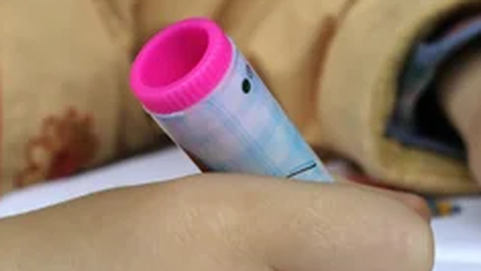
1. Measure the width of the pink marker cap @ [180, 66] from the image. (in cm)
1.8 cm.
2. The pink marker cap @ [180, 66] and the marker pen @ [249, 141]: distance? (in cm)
2.4 cm.
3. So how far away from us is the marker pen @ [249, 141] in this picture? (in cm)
51.8 cm.
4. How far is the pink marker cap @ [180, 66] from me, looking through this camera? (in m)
0.512 m.
